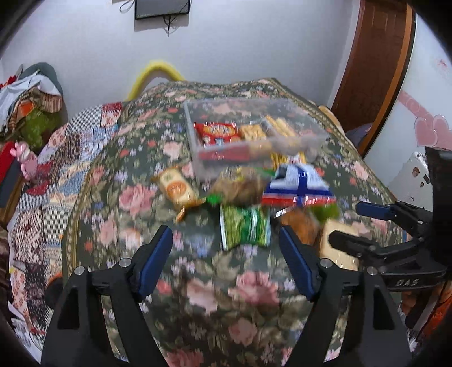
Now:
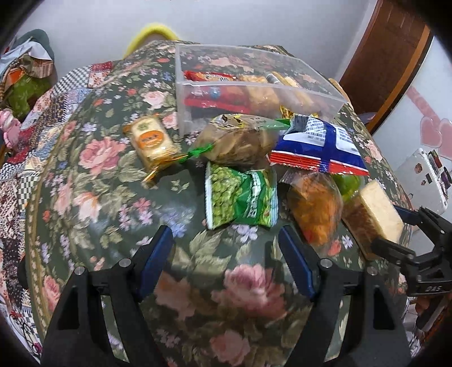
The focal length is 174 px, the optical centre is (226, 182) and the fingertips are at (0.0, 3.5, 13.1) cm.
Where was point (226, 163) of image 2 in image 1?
[233, 203]
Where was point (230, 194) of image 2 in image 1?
[237, 225]
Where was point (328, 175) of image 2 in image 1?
[304, 207]
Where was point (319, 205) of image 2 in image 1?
[298, 230]
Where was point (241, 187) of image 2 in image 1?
[245, 219]
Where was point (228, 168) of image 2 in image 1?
[234, 206]
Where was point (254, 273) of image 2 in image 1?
[256, 275]
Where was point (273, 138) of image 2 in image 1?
[264, 185]
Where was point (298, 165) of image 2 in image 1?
[281, 203]
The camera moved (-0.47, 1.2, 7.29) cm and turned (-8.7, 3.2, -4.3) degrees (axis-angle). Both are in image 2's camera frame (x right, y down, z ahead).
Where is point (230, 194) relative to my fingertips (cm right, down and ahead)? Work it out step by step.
In image 1: (237, 225)
Lens distortion: small
With the camera's turn undone = (237, 225) rotated by (8.7, -3.2, 4.3) degrees = (225, 198)
Disparity in x = 225 − 230 = -5 px, too small to triangulate
Depth ≈ 14.2 cm
Right of the camera = (x − centre x) × depth ÷ focal length = (230 − 226) × 14.2 ÷ 174 = 0.3 cm
Down from the camera = (y − centre y) × depth ÷ focal length = (194 − 182) × 14.2 ÷ 174 = 1.0 cm
From the fingertips = (right, down, depth) − fingertips = (0.3, 1.0, 14.2) − (0.0, 3.5, 13.1) = (0.3, -2.5, 1.1) cm
Between the fingers? no
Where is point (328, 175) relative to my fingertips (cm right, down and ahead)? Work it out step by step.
In image 1: (304, 207)
Lens distortion: too large to triangulate
Depth ≈ 12.8 cm
Right of the camera ≈ 8.6 cm
Down from the camera ≈ -0.6 cm
From the fingertips = (right, down, depth) − fingertips = (8.6, -0.6, 12.8) − (0.0, 3.5, 13.1) = (8.6, -4.1, -0.3) cm
Between the fingers? no
